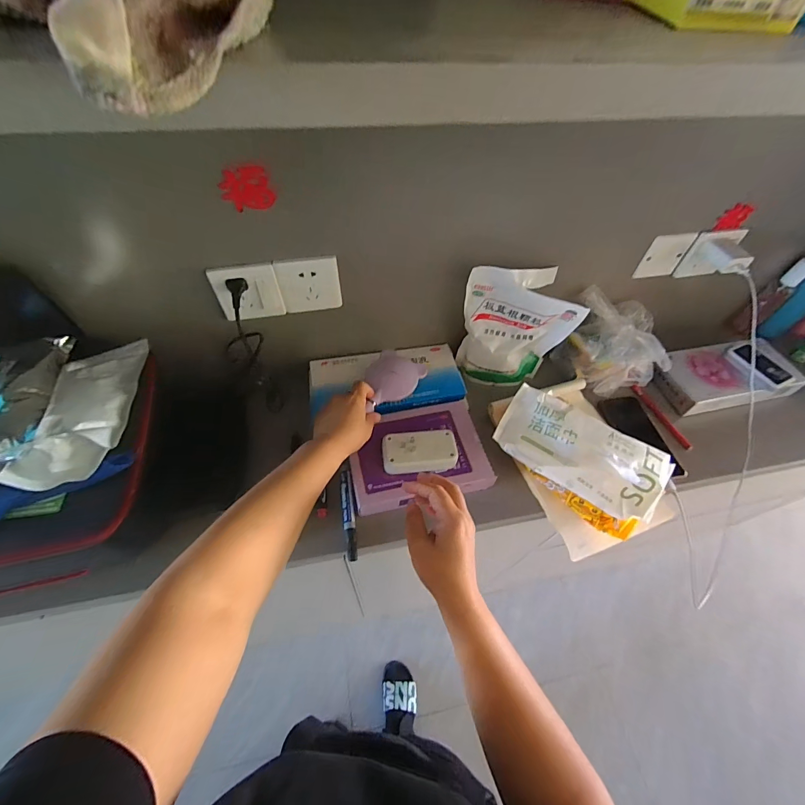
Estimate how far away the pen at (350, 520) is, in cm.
55.0
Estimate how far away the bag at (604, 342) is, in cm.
69.8
